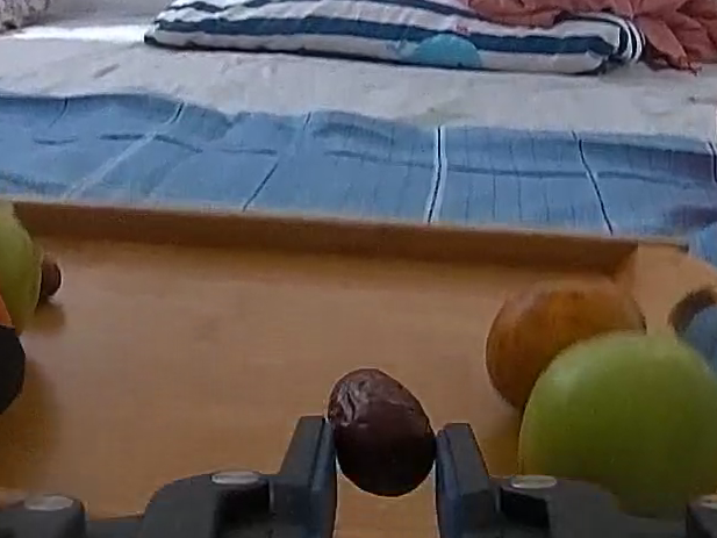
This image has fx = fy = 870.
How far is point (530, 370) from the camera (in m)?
0.266
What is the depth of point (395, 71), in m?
1.138
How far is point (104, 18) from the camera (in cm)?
169.1
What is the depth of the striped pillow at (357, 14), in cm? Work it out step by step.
Real size ≈ 70.3 cm
Opposite edges: (177, 1), (641, 35)
Size in pixels = √((641 − 177)² + (35 − 1)²) = 465 px
Depth = focal length × real size ÷ size in pixels = 870 × 70.3 ÷ 465 = 131.5 cm
